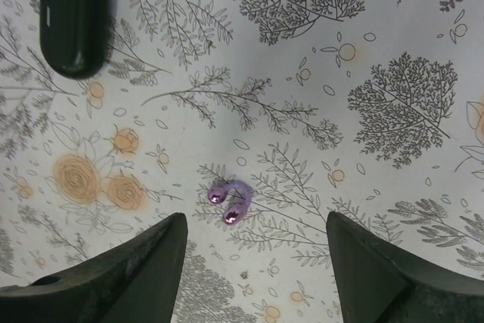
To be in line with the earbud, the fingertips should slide 2.6 cm to the left.
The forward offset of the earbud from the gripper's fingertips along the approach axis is 5.4 cm.
